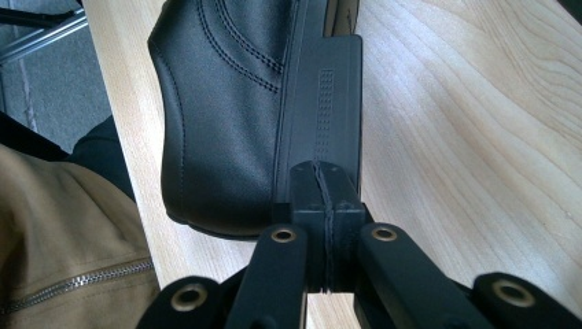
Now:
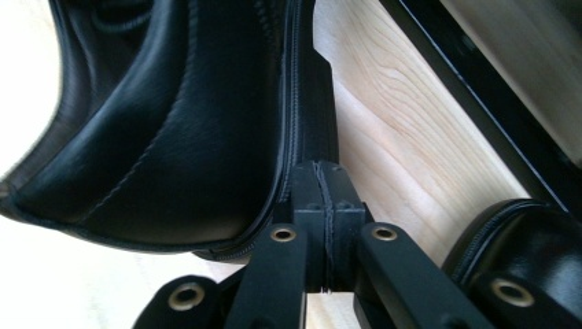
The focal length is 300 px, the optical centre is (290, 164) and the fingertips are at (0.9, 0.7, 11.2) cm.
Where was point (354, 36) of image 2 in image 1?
[505, 26]
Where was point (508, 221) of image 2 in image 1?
out of view
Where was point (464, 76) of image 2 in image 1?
out of view
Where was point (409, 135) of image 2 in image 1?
[574, 137]
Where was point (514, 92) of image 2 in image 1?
out of view
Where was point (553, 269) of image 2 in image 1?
out of view
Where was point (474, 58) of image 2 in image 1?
out of view
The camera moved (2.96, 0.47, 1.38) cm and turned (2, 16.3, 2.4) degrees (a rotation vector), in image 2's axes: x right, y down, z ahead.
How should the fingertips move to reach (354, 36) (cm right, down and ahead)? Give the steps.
In image 1: (505, 26)
Lens distortion: small
With the camera's turn undone = (505, 26) rotated by (-2, -16.3, -2.4) degrees = (389, 50)
Parallax in x = 389 - 354 = 35 px
Pixels from centre = 389 - 290 = 99 px
Depth = (focal length · move right - pixels from centre · move ahead) / parallax = (300 · 2.96 - 99 · 1.38) / 35 = (888 - 136.62) / 35 = 751.38 / 35 = 21.5 cm
Right of the camera = (x - centre x) · depth / focal length = (354 - 290) · 21.5 / 300 = 4.6 cm
Down from the camera = (y - centre y) · depth / focal length = (36 - 164) · 21.5 / 300 = -9.2 cm
From the fingertips = (right, down, depth) - fingertips = (4.6, -9.2, 21.5) - (0.9, 0.7, 11.2) = (3.7, -9.9, 10.3) cm
Between the fingers? no
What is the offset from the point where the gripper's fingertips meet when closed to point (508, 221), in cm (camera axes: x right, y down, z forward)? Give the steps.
In image 1: out of view, so can't triangulate
Estimated depth ≈ 14.5 cm
Right of the camera ≈ 10.7 cm
Down from the camera ≈ 2.8 cm
From the fingertips = (right, down, depth) - fingertips = (10.7, 2.8, 14.5) - (0.9, 0.7, 11.2) = (9.8, 2.1, 3.3) cm
Between the fingers? no
